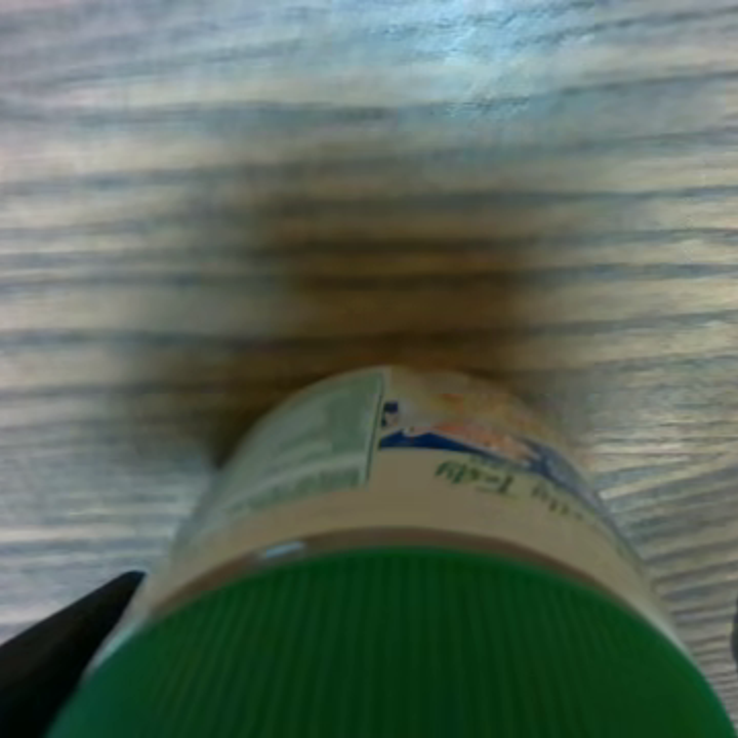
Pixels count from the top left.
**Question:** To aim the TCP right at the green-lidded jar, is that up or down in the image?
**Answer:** up

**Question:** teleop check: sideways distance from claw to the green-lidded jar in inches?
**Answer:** left by 0.2

